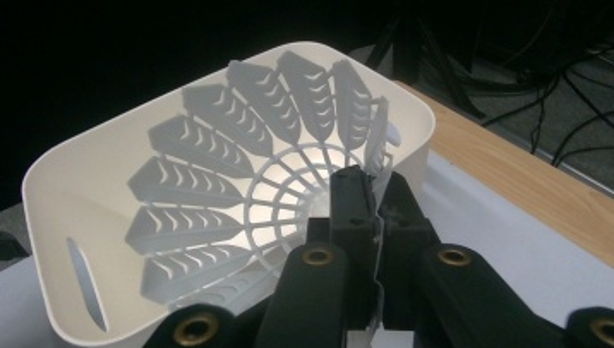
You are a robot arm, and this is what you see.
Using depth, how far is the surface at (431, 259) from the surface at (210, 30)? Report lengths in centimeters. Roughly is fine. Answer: around 124 cm
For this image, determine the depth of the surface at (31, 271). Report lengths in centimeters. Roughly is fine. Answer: around 40 cm
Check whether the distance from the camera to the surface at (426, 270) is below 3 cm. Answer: no
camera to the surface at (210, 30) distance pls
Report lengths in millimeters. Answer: around 1178 mm
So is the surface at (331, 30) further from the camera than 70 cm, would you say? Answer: yes
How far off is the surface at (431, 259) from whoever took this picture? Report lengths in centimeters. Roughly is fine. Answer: around 7 cm
